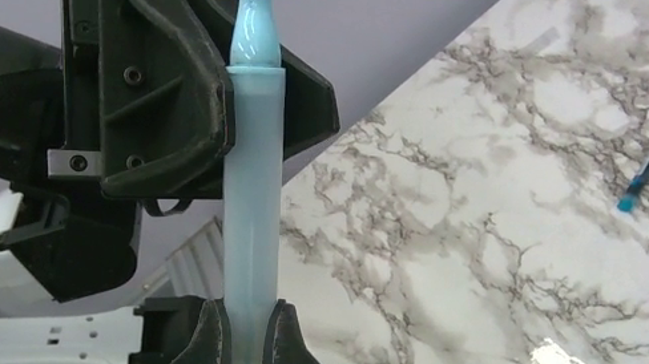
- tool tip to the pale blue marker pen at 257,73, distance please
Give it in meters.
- 0.066 m
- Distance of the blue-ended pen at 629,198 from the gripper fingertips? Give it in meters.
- 0.376 m
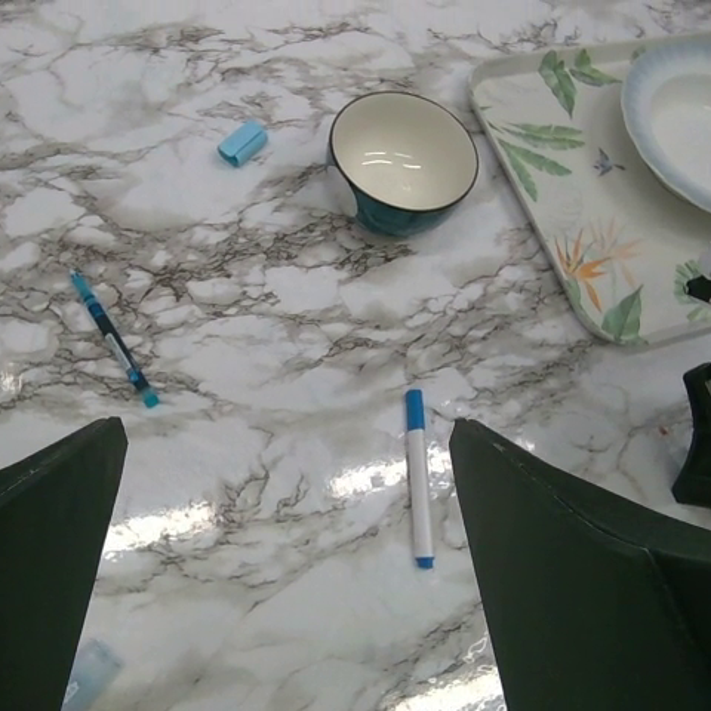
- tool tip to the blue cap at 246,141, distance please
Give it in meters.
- 0.379 m
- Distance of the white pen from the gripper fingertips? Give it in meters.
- 0.270 m
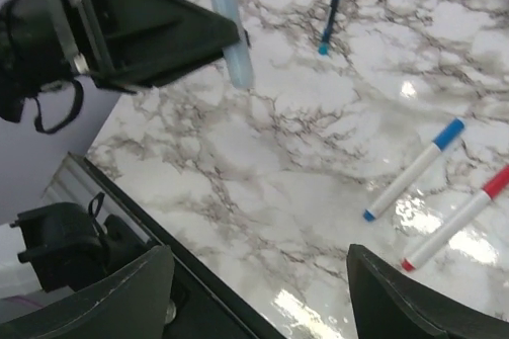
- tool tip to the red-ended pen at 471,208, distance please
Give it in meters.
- 0.252 m
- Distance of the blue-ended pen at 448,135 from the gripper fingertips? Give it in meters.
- 0.279 m
